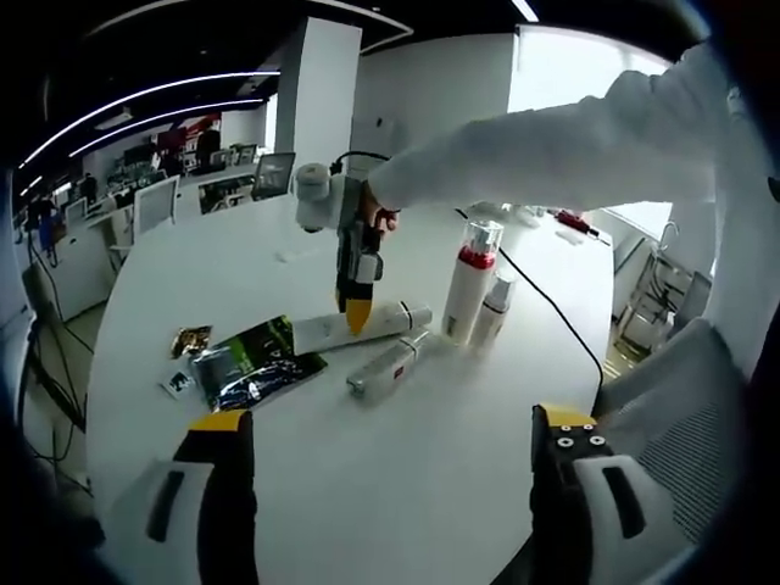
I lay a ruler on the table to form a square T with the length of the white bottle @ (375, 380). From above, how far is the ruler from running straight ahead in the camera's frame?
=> roughly 47°
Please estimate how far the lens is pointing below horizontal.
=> roughly 33°
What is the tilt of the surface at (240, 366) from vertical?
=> roughly 89°
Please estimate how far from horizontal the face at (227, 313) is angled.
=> roughly 0°
